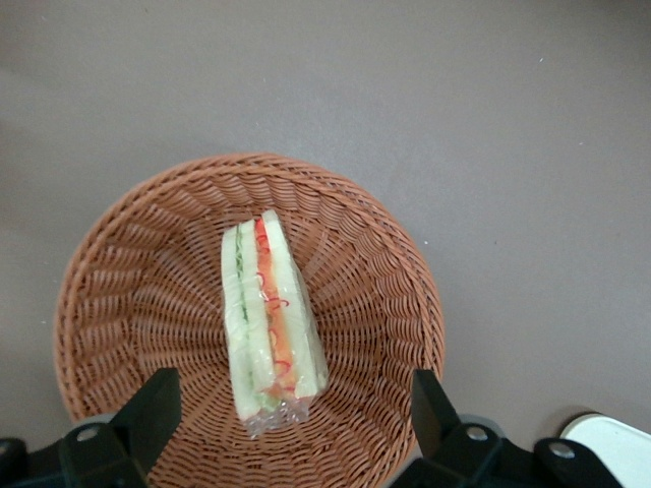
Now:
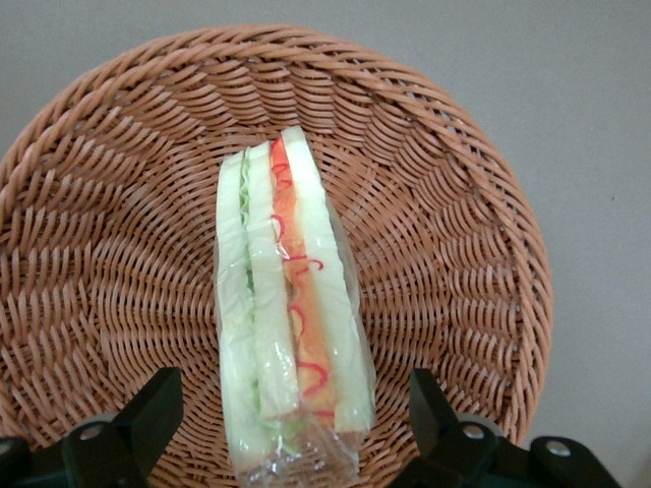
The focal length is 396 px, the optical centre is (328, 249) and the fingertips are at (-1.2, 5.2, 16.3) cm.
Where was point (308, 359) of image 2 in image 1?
[280, 358]
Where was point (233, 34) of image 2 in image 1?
[229, 159]
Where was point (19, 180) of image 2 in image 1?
[92, 255]
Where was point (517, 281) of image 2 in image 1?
[419, 306]
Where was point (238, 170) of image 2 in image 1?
[234, 240]
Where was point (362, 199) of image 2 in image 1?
[319, 253]
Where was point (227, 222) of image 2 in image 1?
[229, 277]
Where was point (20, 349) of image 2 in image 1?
[88, 367]
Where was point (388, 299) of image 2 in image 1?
[340, 321]
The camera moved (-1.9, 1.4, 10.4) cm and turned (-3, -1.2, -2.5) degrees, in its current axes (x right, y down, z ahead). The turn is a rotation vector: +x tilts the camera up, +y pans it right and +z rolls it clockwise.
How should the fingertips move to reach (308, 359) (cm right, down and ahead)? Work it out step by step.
Match in image 1: (280, 358)
Lens distortion: small
Corrected for the turn = (280, 358) rotated by (3, 1.2, 2.5) degrees = (285, 334)
Disparity in y = 334 - 359 = -25 px
Pixels from centre = 334 - 249 = 85 px
Depth = (focal length * move down - pixels from centre * move ahead) / disparity = (396 * 1.4 - 85 * 10.4) / (-25) = (554.4 - 884) / (-25) = -329.6 / (-25) = 13.2 cm
Right of the camera = (x - centre x) * depth / focal length = (308 - 328) * 13.2 / 396 = -0.7 cm
Down from the camera = (y - centre y) * depth / focal length = (359 - 249) * 13.2 / 396 = 3.7 cm
Offset = (right, down, depth) - fingertips = (-0.7, 3.7, 13.2) - (-1.2, 5.2, 16.3) = (0.5, -1.5, -3.1) cm
Between the fingers? no
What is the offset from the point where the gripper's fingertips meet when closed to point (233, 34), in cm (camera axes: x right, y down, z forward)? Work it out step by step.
Match in image 1: (229, 159)
Lens distortion: small
Corrected for the turn = (229, 159) rotated by (3, 1.2, 2.5) degrees = (241, 133)
Disparity in y = 133 - 34 = 99 px
Pixels from centre = 133 - 249 = -116 px
Depth = (focal length * move down - pixels from centre * move ahead) / disparity = (396 * 1.4 - (-116) * 10.4) / 99 = (554.4 - (-1206.4)) / 99 = 1760.8 / 99 = 17.8 cm
Right of the camera = (x - centre x) * depth / focal length = (233 - 328) * 17.8 / 396 = -4.3 cm
Down from the camera = (y - centre y) * depth / focal length = (34 - 249) * 17.8 / 396 = -9.7 cm
Offset = (right, down, depth) - fingertips = (-4.3, -9.7, 17.8) - (-1.2, 5.2, 16.3) = (-3.1, -14.9, 1.5) cm
Between the fingers? no
